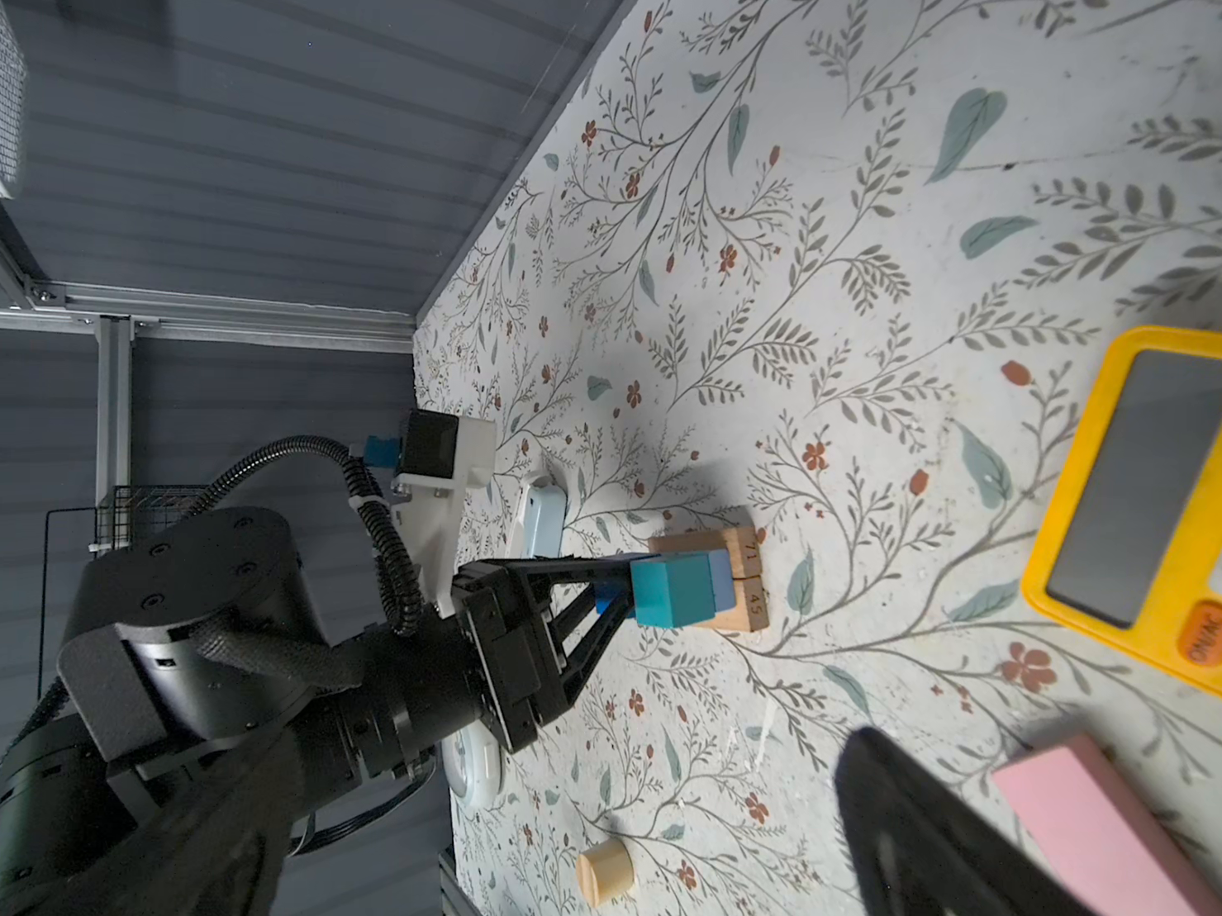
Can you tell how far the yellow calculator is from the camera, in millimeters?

146

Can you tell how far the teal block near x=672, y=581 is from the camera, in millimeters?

266

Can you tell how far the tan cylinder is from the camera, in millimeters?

388

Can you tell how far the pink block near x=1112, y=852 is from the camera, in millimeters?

165

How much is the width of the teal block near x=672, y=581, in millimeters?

39

